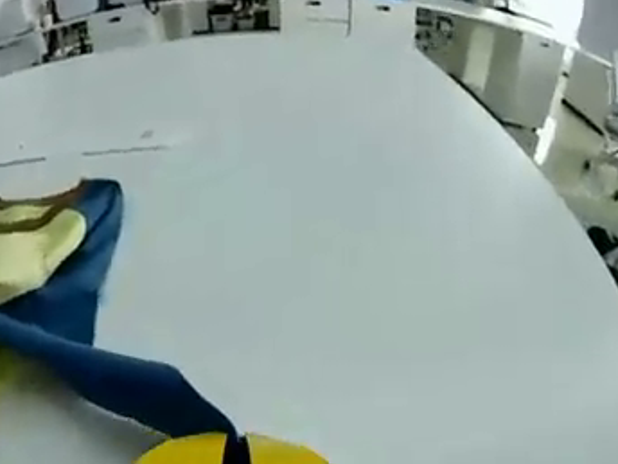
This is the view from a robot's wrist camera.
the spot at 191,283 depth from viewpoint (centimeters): 25
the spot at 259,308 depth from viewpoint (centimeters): 23
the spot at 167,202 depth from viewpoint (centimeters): 32
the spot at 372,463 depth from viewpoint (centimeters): 16
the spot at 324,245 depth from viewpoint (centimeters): 28
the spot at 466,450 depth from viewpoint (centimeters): 17
